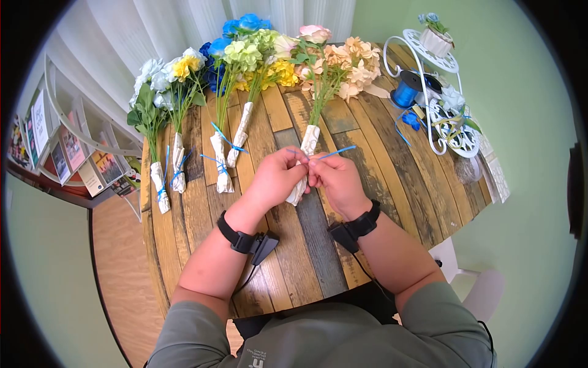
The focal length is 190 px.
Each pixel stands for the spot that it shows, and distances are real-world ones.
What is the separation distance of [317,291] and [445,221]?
1.261 ft

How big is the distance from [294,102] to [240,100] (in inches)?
6.40

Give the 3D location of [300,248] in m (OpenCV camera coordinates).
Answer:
(0.013, 0.123, 0.390)

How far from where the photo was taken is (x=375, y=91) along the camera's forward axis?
0.50 meters

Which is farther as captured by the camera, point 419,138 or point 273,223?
point 419,138

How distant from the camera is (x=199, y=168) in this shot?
44.7cm

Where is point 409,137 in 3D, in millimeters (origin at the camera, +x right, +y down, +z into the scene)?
(331, -153, 454)

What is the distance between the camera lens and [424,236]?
0.38 m

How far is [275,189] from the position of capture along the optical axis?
30.2cm

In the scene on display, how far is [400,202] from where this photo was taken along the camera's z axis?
40.6cm

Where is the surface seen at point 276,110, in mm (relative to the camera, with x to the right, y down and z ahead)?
(-50, -222, 487)

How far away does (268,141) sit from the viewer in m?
0.46

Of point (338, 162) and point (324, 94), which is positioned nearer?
point (338, 162)

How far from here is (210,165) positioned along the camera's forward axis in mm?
449

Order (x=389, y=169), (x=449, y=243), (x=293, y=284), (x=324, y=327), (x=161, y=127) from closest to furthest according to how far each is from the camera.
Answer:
(x=324, y=327)
(x=293, y=284)
(x=389, y=169)
(x=161, y=127)
(x=449, y=243)

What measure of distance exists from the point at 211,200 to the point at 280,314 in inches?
13.56

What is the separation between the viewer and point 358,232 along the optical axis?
331 millimetres

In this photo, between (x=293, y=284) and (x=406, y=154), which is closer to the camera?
(x=293, y=284)

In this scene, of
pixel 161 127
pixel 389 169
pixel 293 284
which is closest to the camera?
pixel 293 284

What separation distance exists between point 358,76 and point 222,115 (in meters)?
0.38

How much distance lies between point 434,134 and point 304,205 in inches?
19.15

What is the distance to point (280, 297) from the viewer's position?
35.8 cm

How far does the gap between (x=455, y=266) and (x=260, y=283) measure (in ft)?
2.87
